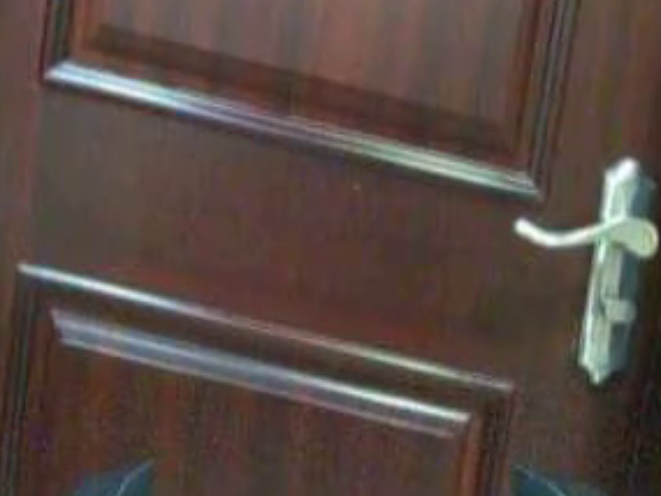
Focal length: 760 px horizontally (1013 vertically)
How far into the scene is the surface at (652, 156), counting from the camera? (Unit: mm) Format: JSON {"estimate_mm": 660}
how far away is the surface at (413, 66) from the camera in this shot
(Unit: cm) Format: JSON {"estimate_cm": 64.9}
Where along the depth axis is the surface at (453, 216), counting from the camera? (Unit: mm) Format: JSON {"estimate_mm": 660}
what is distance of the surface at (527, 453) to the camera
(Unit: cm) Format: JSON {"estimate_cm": 67.7}
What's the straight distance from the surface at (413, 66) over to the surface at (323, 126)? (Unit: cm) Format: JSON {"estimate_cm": 8.6}
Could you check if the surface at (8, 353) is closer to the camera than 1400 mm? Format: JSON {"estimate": true}
